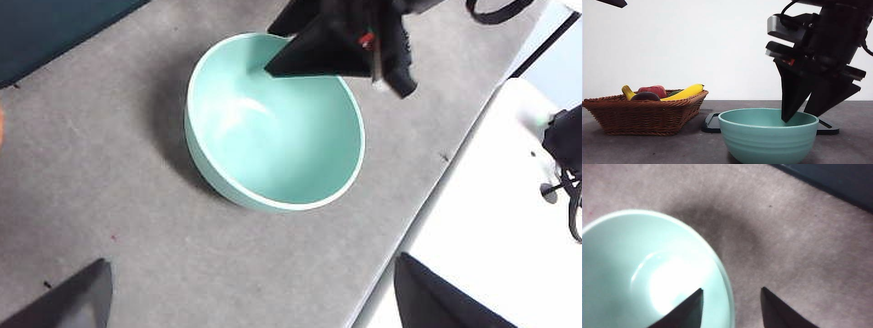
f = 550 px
Question: In this image, how far are the gripper's fingertips from the bowl at (271, 125) (inches)?
Answer: Approximately 10.9 in.

